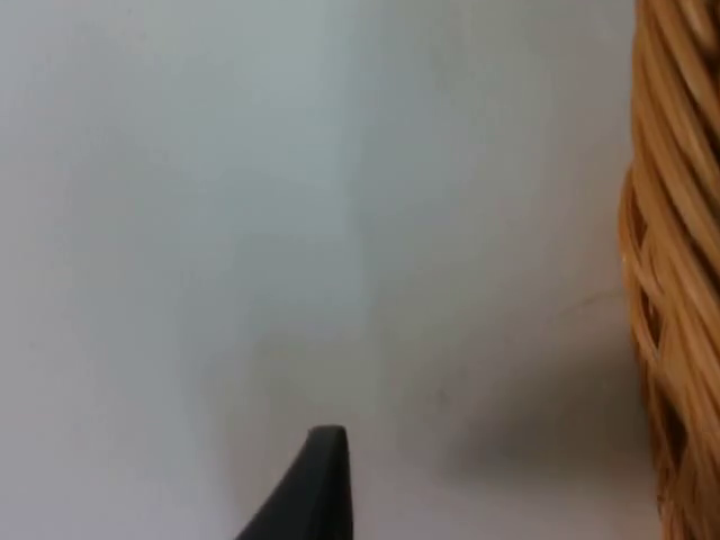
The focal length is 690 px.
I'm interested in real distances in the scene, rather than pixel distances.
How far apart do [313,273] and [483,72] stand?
2.41 inches

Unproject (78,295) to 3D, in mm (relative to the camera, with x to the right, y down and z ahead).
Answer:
(-58, 3, 141)

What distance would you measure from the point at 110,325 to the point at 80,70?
5.6 centimetres

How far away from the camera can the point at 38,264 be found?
14.1 centimetres

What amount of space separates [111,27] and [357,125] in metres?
0.058

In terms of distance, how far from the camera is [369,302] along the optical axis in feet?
0.481

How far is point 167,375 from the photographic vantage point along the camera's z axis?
0.140 meters

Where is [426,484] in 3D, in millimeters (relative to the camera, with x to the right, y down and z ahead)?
(13, 41, 141)

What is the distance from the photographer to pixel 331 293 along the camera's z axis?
0.480ft

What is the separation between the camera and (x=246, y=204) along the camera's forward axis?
0.148m

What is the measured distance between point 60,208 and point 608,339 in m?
0.119

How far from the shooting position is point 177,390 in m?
0.140

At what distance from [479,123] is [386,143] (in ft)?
0.072

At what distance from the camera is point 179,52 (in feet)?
0.501

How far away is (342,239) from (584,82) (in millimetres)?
68

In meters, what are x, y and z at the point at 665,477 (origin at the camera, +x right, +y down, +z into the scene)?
(0.060, 0.039, 0.138)

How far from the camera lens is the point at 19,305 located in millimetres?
140

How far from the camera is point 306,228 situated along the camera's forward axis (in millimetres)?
148
